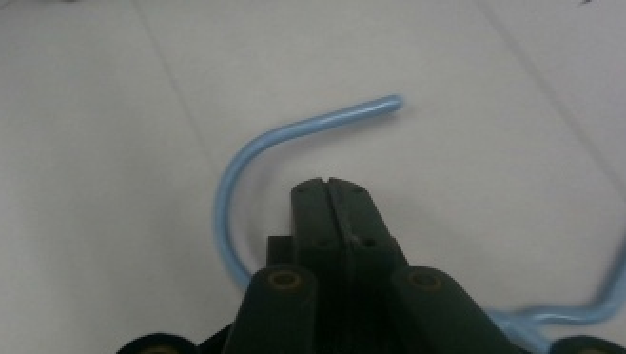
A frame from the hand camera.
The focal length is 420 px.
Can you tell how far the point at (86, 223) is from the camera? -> about 0.121 m
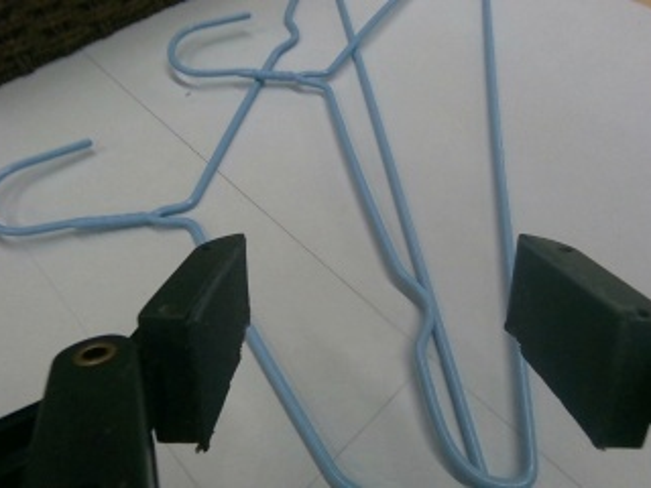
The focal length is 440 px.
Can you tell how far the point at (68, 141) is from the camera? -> about 0.245 m
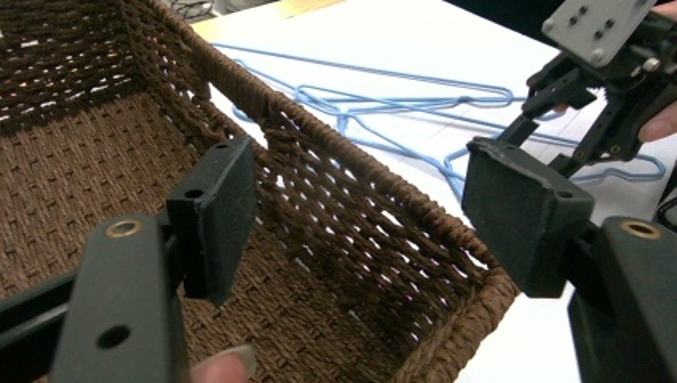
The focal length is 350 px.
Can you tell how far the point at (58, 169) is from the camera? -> about 0.276 m
